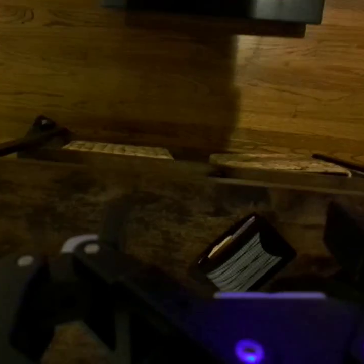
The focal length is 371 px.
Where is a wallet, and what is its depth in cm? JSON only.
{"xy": [247, 255], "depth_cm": 49.9}
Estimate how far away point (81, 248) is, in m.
0.115
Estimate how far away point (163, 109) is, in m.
1.241
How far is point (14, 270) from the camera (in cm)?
10.2
